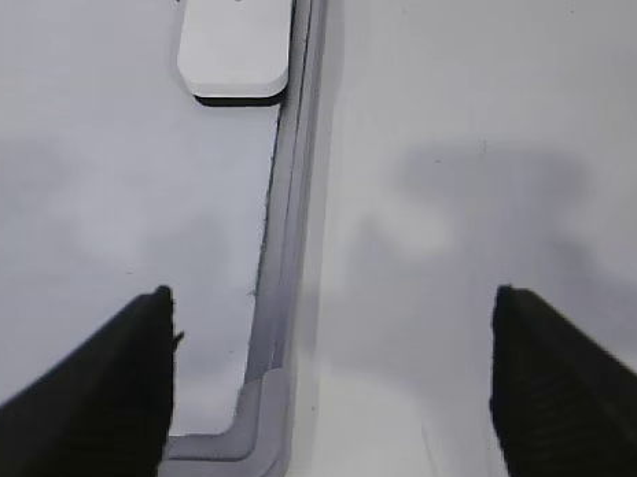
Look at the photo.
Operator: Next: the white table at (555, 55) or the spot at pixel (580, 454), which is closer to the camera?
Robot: The spot at pixel (580, 454).
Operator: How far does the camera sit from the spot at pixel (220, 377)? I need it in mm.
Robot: 297 mm.
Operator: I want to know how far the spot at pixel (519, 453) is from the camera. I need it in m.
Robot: 0.107 m.
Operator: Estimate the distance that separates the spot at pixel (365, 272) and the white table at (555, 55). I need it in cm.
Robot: 19.4 cm.
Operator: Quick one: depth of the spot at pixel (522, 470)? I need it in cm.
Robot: 10.7 cm.
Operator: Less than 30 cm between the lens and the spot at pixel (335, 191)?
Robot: No.
